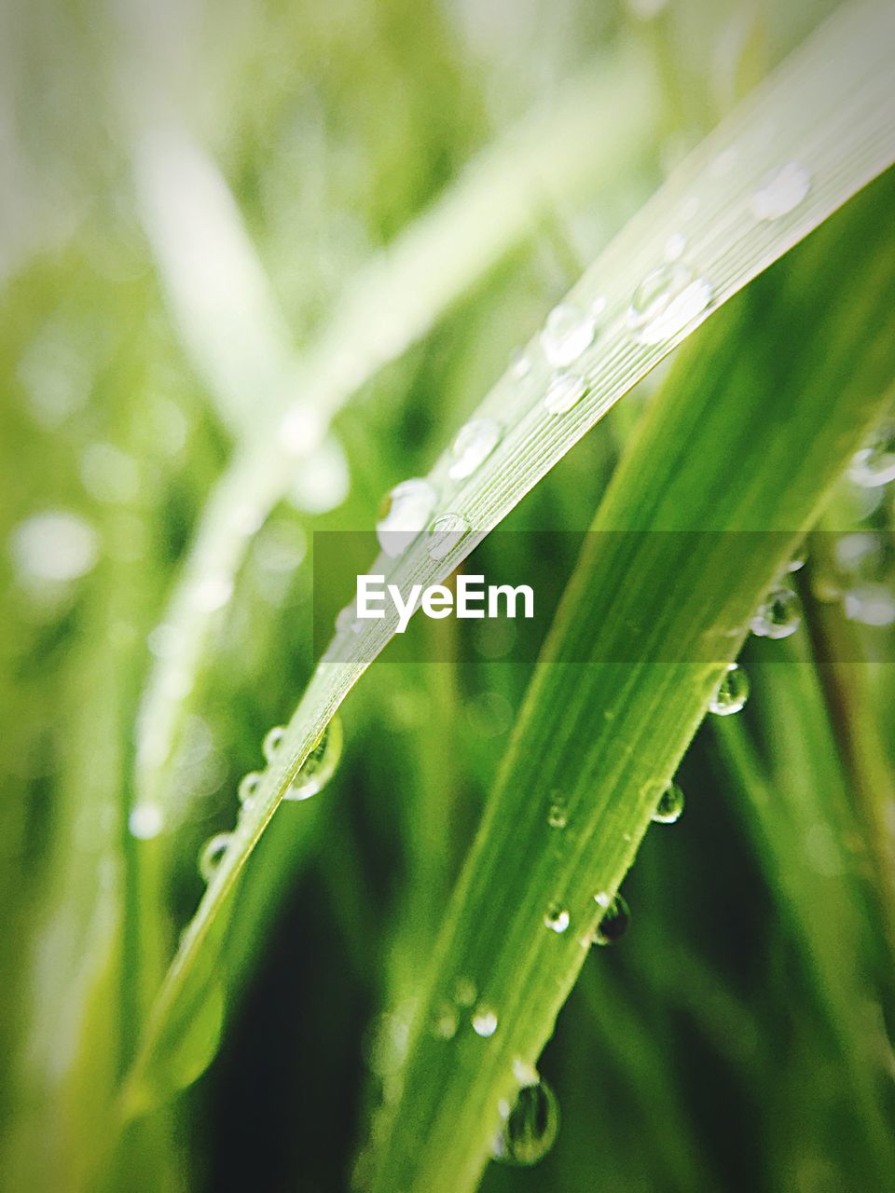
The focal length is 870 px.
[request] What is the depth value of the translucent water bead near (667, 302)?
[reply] Approximately 3.0 centimetres
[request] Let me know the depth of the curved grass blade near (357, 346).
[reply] Approximately 4.7 centimetres
